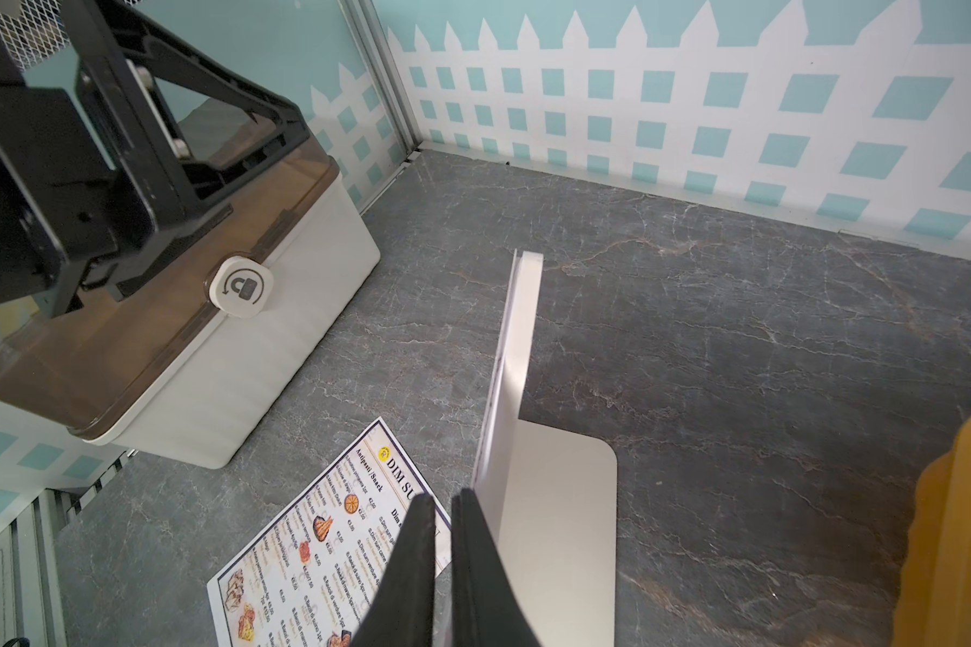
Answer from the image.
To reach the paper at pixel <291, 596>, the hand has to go left.
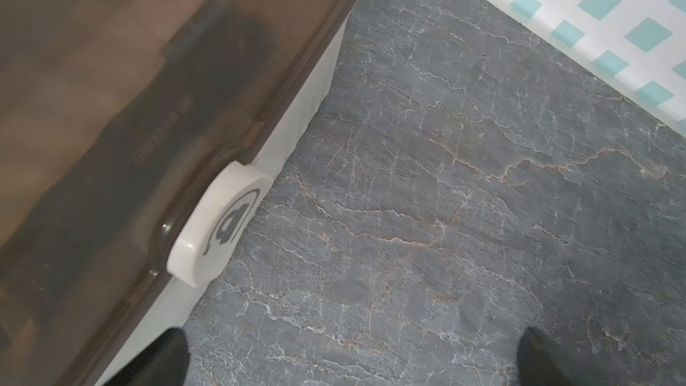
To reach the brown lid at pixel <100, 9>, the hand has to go left.
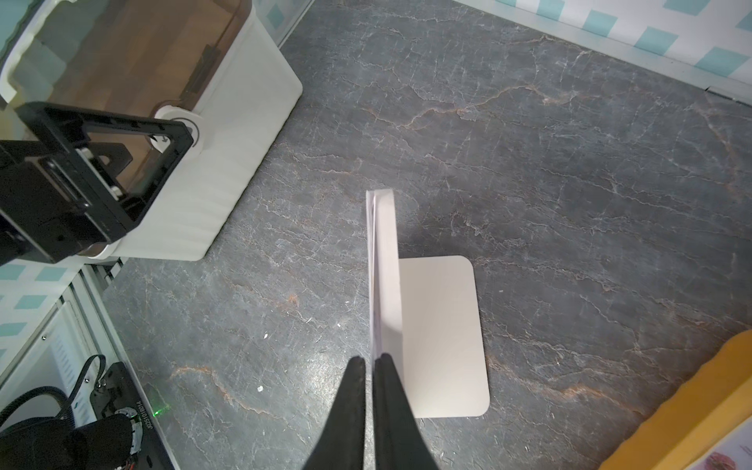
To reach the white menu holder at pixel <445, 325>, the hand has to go right.
